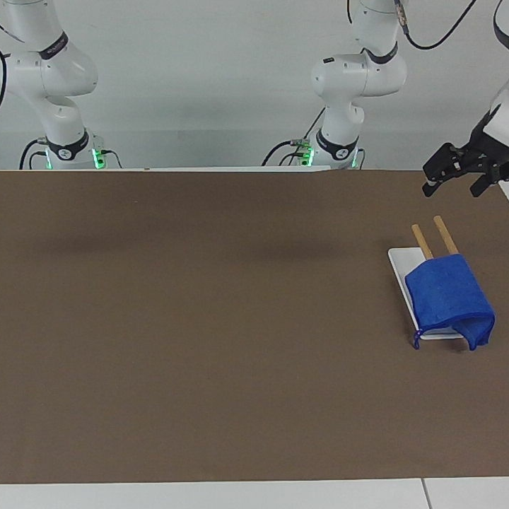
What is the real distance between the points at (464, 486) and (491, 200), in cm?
77.4
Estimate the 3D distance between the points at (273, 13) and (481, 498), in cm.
148.2
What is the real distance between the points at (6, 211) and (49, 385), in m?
0.508
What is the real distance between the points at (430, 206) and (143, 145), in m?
1.231
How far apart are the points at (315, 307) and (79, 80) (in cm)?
80.7
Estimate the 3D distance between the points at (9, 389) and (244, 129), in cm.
144.2
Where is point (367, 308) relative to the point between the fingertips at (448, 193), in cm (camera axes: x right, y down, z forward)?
-4.7, 22.8, 24.8
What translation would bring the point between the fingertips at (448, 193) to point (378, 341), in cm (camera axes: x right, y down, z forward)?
-4.0, 29.3, 20.2
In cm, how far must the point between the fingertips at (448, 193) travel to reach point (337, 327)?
37.0
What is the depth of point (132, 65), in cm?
162.7
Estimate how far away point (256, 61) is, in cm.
164.5
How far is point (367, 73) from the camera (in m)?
1.107
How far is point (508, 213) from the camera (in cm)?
117.9
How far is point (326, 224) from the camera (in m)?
1.141
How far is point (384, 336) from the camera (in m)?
0.950
